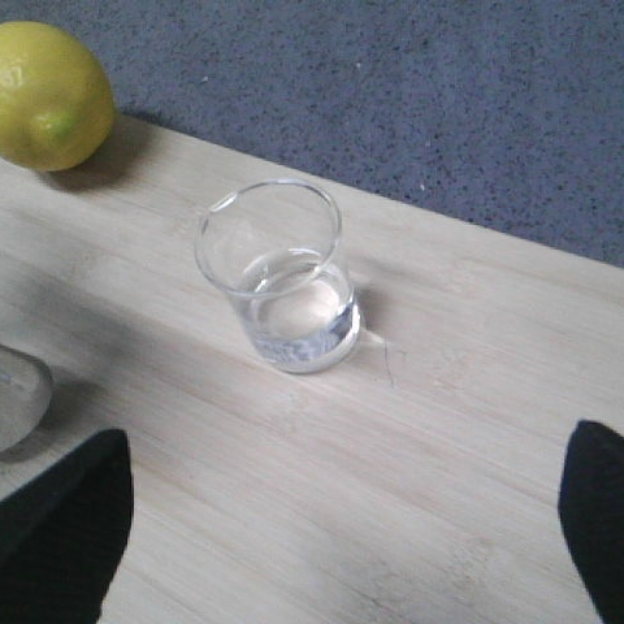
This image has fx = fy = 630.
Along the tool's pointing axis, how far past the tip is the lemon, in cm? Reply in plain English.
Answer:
Approx. 19.0 cm.
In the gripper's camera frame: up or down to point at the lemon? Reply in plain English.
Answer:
Nudge it up.
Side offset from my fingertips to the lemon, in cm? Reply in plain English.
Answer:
About 13.4 cm to the left.
